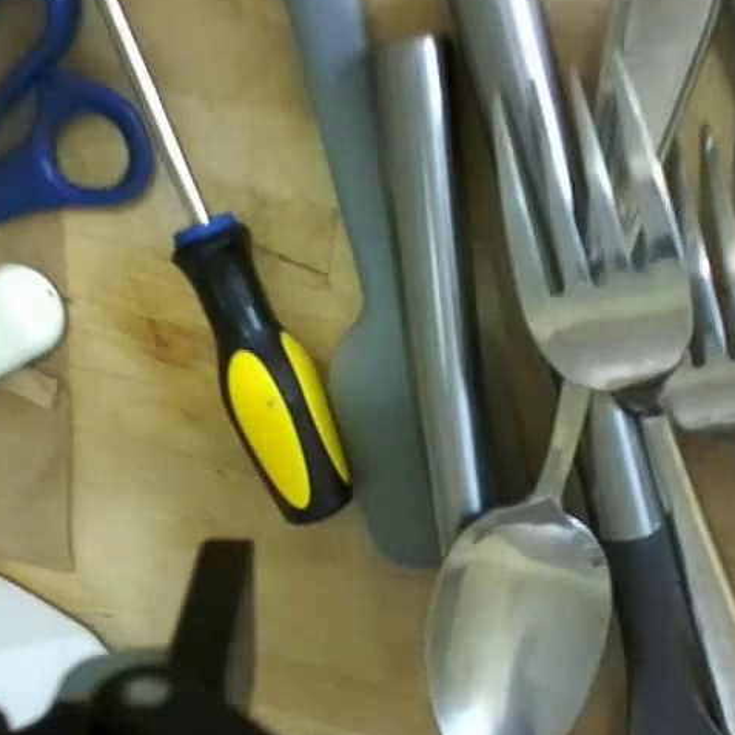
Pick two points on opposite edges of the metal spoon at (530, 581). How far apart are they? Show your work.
Real span ~ 5.0 cm
Edge pixels: (443, 561), (610, 599)
Span in pixels = sqrt((610 - 443)**2 + (599 - 561)**2) = 171 px
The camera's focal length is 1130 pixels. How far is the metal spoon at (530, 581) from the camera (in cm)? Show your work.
Depth = focal length * real span / span in pixels = 1130 * 5.0 / 171 = 33.0 cm
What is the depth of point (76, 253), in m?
0.359
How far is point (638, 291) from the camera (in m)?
0.289
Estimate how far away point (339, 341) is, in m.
0.340
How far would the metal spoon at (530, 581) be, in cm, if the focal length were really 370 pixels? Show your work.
Depth = focal length * real span / span in pixels = 370 * 5.0 / 171 = 10.8 cm
